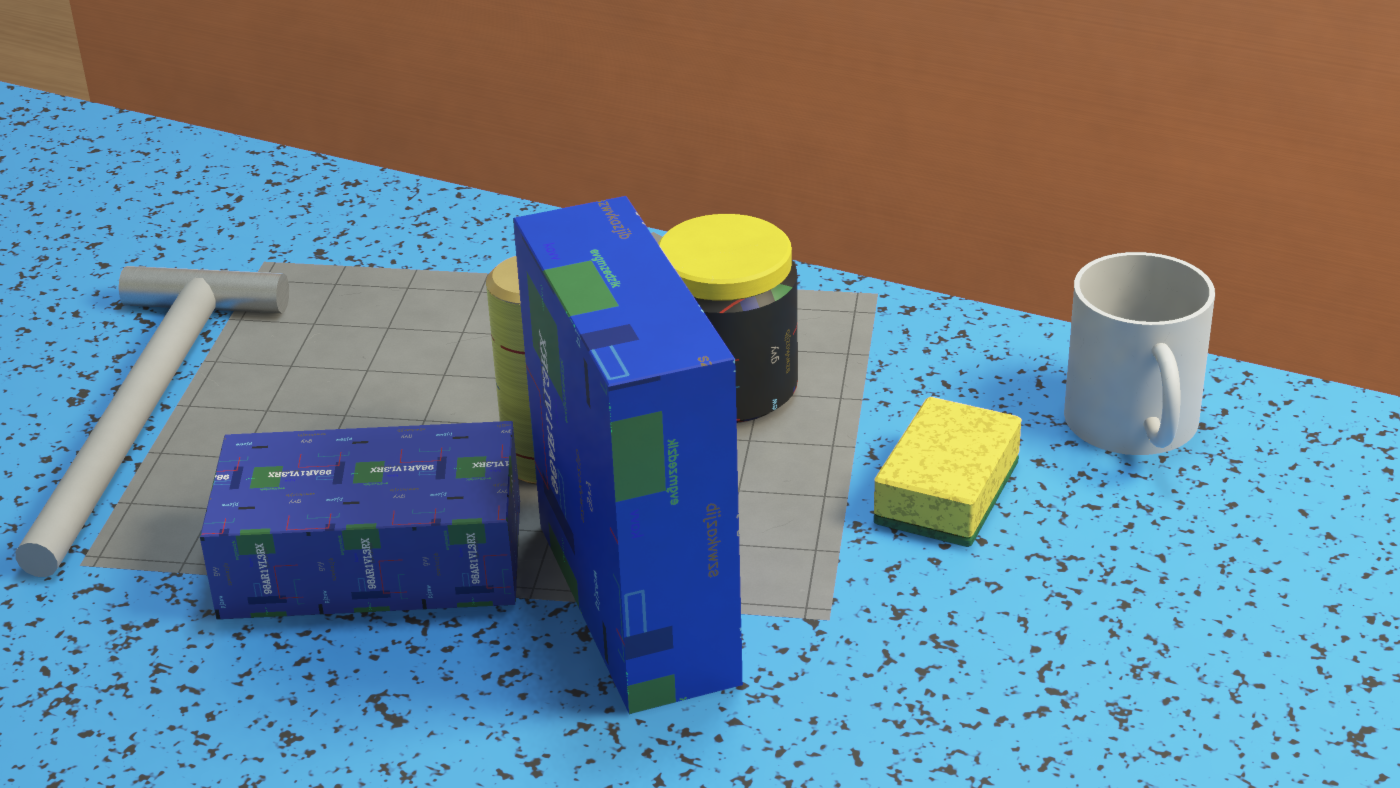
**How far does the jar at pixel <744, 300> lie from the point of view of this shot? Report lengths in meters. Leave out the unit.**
1.28

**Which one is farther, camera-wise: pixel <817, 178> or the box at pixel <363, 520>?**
pixel <817, 178>

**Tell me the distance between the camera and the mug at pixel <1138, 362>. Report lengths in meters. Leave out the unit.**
1.26

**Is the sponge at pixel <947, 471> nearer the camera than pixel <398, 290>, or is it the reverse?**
sponge at pixel <947, 471>

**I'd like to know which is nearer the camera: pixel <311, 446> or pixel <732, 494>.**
pixel <732, 494>

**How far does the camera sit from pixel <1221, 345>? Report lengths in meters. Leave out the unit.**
1.70

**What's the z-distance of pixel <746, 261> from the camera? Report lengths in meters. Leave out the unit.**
1.29

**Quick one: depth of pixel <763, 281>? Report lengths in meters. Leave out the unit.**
1.28

